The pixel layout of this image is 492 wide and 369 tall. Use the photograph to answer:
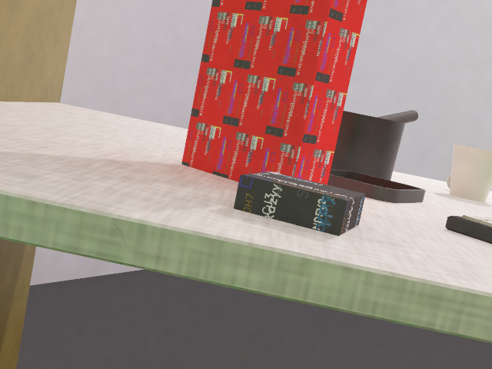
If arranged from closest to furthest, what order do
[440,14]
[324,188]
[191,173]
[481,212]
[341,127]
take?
1. [324,188]
2. [191,173]
3. [481,212]
4. [341,127]
5. [440,14]

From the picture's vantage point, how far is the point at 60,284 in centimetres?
321.6

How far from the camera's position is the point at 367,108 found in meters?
4.207

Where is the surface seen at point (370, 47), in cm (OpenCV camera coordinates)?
(76.9, -85.0, 419.9)

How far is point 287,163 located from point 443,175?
136.70 inches

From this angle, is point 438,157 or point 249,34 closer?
point 249,34

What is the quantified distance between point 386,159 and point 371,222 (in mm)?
480

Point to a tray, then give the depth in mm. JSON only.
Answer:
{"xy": [374, 190], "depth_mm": 778}

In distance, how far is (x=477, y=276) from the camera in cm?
44.6

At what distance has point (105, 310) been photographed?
2999mm

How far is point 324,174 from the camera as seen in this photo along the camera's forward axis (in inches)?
26.68

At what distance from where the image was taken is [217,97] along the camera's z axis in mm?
708

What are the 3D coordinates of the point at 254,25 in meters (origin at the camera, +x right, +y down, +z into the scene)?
(0.009, -0.159, 0.678)

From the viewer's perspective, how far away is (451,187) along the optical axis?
106.4 centimetres

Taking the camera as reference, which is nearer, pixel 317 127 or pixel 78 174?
pixel 78 174

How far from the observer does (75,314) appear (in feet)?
9.420

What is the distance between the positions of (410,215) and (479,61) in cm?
341.4

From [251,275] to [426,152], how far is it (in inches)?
147.54
